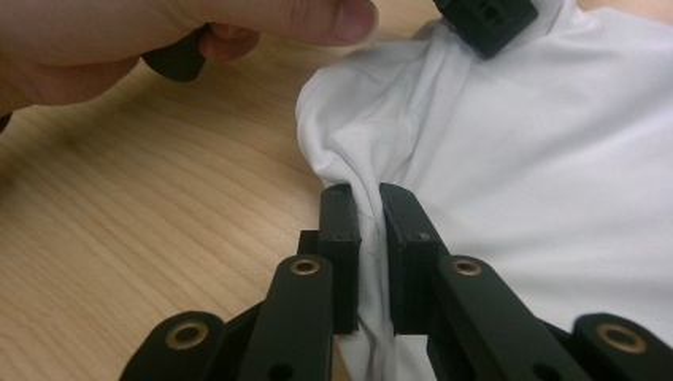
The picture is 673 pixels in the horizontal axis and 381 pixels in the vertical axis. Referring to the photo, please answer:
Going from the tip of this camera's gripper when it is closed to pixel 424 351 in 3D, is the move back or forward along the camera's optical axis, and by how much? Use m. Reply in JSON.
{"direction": "back", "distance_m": 0.032}

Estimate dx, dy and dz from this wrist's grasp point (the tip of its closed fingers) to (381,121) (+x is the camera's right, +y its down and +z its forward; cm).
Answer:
(0.8, -3.2, 1.4)

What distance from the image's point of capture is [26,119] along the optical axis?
157 mm

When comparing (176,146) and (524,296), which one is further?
(176,146)

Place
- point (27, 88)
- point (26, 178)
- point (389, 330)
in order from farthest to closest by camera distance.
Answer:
1. point (26, 178)
2. point (27, 88)
3. point (389, 330)

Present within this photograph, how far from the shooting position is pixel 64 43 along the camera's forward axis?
10.3 centimetres

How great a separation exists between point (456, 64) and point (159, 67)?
4.83 inches

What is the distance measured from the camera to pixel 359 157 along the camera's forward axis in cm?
10.9

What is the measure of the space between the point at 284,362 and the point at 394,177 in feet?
0.24

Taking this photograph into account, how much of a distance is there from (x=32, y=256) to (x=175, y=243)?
52mm

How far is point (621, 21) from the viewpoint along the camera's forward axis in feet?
0.53

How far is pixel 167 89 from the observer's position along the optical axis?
16.3cm

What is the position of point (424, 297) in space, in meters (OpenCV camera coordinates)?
(0.019, 0.023, 0.075)

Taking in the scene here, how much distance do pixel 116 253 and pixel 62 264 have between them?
1.9 cm

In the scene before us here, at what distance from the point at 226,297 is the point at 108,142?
0.09m

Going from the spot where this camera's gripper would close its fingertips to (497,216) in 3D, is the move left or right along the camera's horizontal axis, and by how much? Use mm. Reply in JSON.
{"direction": "right", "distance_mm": 37}

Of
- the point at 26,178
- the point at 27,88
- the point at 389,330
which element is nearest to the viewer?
the point at 389,330

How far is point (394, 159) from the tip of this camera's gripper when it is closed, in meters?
0.02

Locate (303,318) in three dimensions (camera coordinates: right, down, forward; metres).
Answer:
(-0.005, 0.021, 0.056)

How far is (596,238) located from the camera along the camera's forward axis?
0.305 feet

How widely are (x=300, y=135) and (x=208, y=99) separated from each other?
64mm

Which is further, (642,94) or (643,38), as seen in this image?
(643,38)

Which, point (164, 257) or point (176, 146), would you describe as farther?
point (176, 146)

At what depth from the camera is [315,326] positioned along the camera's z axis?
0.05m

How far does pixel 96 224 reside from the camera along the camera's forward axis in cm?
12.8

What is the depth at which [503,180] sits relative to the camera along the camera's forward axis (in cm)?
10.6

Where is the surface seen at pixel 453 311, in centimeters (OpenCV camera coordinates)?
(2.1, 2.2, 6.1)
